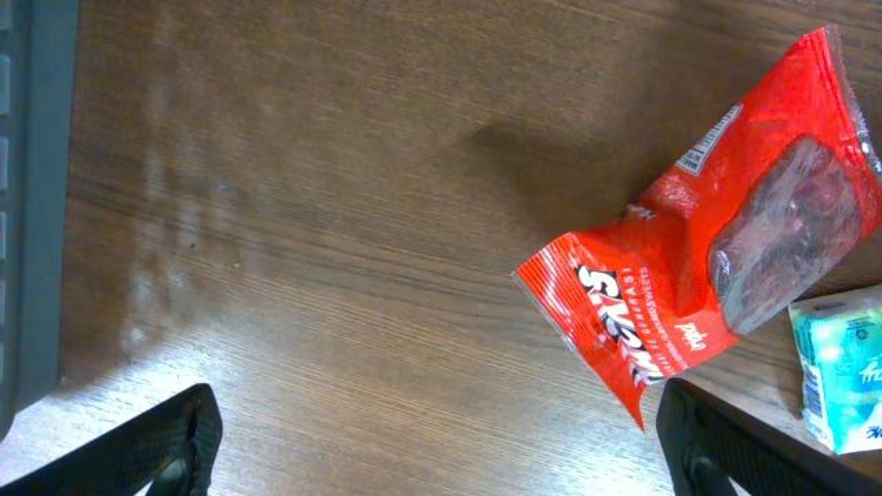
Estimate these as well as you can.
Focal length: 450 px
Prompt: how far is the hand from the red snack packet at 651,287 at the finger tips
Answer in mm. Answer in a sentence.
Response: The separation between the fingertips and the red snack packet at 651,287 measures 123 mm.

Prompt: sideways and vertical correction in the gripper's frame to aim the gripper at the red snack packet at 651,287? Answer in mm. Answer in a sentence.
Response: To center the red snack packet at 651,287 on the tool axis, the gripper moves 85 mm right and 21 mm down.

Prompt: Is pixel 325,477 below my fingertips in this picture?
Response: Yes.

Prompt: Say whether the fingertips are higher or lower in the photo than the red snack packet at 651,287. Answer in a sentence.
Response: In the photo, the fingertips appear lower than the red snack packet at 651,287.

